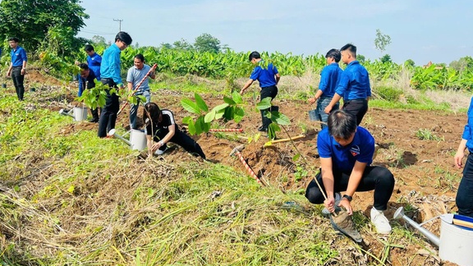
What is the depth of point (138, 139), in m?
4.824
